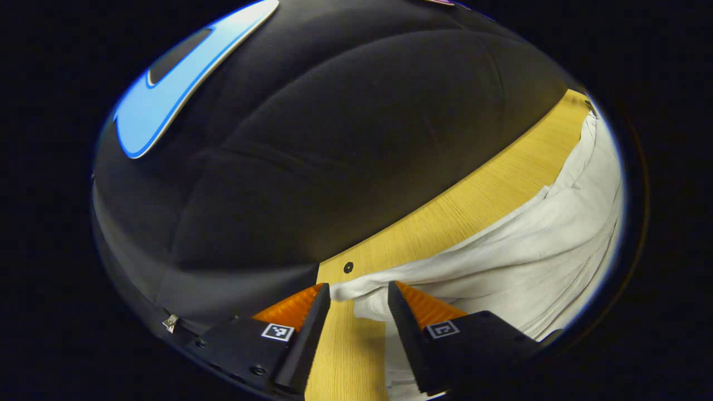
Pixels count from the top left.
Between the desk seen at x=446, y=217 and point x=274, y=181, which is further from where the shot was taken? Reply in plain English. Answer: From the camera's viewpoint, the farther of point x=274, y=181 and the desk seen at x=446, y=217 is the desk seen at x=446, y=217.
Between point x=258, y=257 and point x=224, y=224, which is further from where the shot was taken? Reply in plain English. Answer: From the camera's viewpoint, the farther of point x=224, y=224 and point x=258, y=257 is point x=258, y=257.
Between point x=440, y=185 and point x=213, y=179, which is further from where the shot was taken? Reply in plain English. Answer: From the camera's viewpoint, the farther of point x=213, y=179 and point x=440, y=185 is point x=440, y=185.
